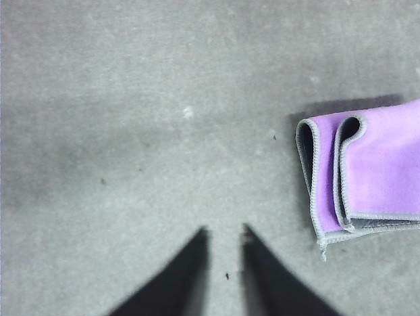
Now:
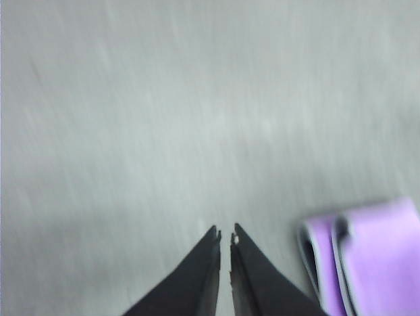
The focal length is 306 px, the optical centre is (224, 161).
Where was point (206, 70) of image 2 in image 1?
out of view
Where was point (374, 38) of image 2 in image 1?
out of view
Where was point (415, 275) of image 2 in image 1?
[414, 173]
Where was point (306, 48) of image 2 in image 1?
out of view
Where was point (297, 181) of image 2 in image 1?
[303, 65]
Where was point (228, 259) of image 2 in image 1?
[218, 157]
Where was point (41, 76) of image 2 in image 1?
out of view
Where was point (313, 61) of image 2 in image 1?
out of view
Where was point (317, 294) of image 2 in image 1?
[311, 191]
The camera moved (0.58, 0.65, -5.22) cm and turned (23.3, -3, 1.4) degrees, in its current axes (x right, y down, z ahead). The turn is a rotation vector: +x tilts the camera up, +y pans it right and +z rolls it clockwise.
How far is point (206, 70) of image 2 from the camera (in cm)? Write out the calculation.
In image 1: out of view, so can't triangulate
Estimated depth ≈ 41.5 cm
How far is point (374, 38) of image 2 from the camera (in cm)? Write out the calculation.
In image 1: out of view, so can't triangulate
Estimated depth ≈ 52.3 cm
